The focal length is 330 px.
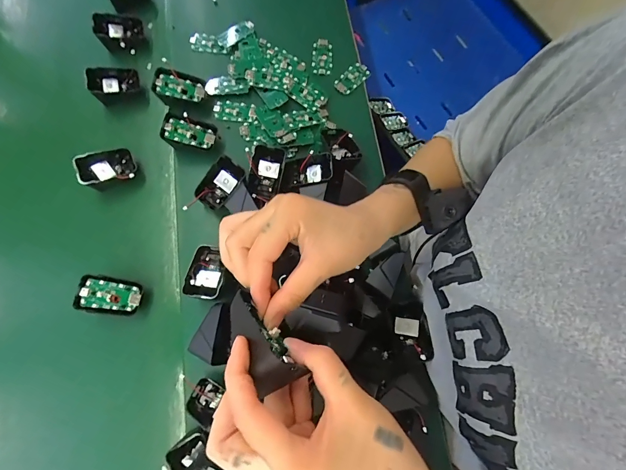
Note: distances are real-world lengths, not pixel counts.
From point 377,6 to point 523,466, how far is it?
1.002 m

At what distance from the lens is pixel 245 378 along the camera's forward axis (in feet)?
0.624

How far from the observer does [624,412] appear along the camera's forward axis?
0.164 metres

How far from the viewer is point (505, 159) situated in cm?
25.7

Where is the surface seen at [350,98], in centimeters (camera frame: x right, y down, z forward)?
(6.0, -21.7, 52.2)

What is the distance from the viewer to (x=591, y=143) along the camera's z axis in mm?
193

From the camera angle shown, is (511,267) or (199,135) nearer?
(511,267)

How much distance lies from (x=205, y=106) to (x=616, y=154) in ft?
1.569

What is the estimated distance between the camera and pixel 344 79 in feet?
1.712

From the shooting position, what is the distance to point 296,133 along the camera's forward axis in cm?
48.3

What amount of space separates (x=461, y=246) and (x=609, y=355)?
0.119 m

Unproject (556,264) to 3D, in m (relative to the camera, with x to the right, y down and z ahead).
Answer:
(0.148, 0.018, 0.198)

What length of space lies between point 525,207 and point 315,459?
0.204 metres

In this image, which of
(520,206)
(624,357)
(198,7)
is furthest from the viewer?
(198,7)

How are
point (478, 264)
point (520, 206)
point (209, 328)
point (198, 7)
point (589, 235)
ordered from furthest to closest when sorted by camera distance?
point (198, 7) > point (209, 328) > point (478, 264) > point (520, 206) > point (589, 235)

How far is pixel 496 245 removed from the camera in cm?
23.9

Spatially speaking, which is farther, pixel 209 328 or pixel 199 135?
pixel 199 135

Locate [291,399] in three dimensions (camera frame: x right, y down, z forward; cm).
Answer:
(-1.5, 11.4, 22.7)

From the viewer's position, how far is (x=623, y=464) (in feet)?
0.532

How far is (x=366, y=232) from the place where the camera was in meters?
0.255

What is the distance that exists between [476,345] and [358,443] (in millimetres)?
130

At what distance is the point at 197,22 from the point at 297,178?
1.112 feet
